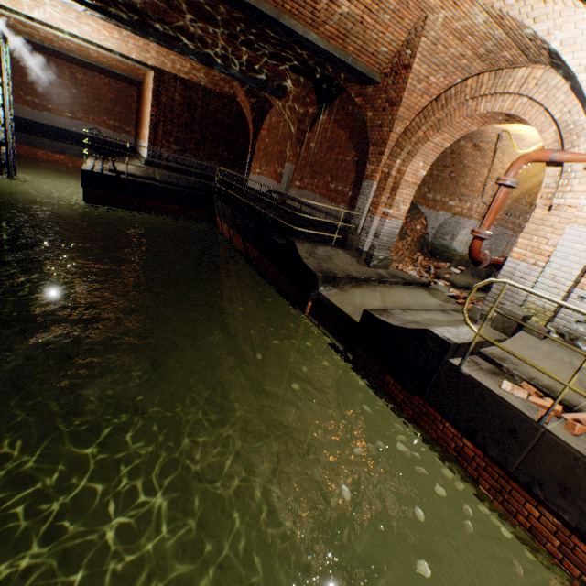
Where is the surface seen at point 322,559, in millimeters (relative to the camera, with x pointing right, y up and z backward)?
(566, -5074, -5570)

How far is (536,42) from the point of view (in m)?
4.50

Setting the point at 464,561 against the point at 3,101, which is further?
the point at 3,101

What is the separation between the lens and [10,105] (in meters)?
11.3

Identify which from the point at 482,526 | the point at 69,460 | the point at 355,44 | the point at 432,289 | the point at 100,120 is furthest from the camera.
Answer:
the point at 100,120

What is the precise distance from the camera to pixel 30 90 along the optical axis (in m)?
17.7

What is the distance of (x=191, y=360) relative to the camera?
10367 mm

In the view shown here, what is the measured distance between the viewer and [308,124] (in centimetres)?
1121

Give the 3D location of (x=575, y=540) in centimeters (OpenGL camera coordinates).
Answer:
(291, -255, -302)

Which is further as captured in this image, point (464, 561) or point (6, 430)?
point (6, 430)

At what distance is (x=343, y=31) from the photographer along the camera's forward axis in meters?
5.62

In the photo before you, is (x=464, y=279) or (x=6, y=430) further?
(x=464, y=279)

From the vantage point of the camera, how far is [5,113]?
10836 millimetres

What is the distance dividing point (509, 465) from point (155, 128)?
53.4ft

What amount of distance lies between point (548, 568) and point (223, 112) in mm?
17300

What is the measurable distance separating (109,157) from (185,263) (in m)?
9.19

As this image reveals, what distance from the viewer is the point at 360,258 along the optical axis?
852 centimetres

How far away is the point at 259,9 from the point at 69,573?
1040 cm

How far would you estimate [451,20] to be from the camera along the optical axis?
482cm

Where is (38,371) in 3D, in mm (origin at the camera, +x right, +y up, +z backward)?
(-7540, -2323, -8695)

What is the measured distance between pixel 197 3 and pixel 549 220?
8650 mm

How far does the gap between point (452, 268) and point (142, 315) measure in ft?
41.5

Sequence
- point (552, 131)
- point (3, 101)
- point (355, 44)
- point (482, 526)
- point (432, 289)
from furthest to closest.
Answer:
point (3, 101) → point (432, 289) → point (355, 44) → point (552, 131) → point (482, 526)
